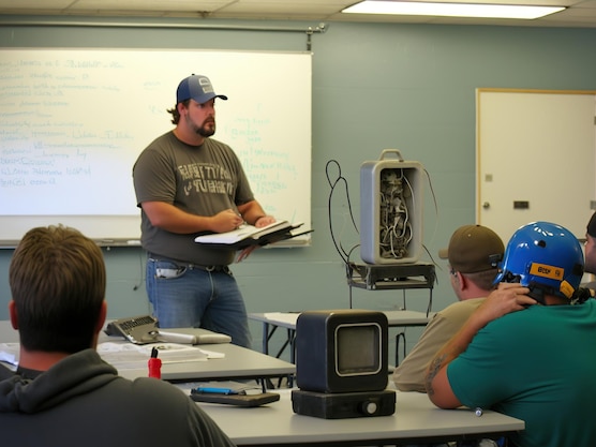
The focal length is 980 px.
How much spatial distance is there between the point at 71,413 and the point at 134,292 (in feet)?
18.0

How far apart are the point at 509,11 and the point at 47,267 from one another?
6028 mm

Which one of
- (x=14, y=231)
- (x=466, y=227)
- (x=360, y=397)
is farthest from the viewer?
(x=14, y=231)

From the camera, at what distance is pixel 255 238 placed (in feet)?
13.9

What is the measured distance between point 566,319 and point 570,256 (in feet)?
0.53

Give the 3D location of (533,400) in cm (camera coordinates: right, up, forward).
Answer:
(60, -45, 251)

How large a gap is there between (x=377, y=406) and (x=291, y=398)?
284 mm

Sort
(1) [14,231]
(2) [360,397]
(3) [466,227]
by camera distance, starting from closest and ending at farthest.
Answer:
1. (2) [360,397]
2. (3) [466,227]
3. (1) [14,231]

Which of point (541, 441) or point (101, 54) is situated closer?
point (541, 441)

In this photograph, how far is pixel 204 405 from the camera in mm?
2625

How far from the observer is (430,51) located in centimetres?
746

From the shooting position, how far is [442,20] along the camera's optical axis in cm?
740

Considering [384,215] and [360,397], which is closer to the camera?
[360,397]

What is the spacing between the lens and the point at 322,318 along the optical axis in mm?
2514

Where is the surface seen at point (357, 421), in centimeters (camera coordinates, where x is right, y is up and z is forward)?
(15, -50, 244)

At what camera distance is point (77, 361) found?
1.52m

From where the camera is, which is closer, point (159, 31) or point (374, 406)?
point (374, 406)

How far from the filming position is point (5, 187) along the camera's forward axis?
667 cm

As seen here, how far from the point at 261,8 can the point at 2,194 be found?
2.19 m

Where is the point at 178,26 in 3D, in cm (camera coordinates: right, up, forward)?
(-85, 139, 692)

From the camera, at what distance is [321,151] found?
7.25m

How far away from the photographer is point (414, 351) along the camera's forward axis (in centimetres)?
297

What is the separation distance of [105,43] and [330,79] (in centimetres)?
165
